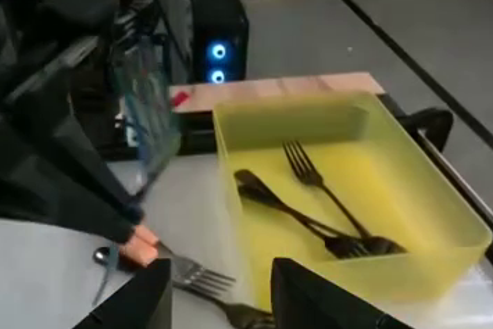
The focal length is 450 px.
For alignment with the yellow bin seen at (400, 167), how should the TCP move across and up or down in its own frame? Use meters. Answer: Right by 0.213 m, then down by 0.075 m.
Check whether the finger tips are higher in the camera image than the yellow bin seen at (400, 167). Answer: No.
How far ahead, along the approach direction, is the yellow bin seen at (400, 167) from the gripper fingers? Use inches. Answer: 14.5 in.
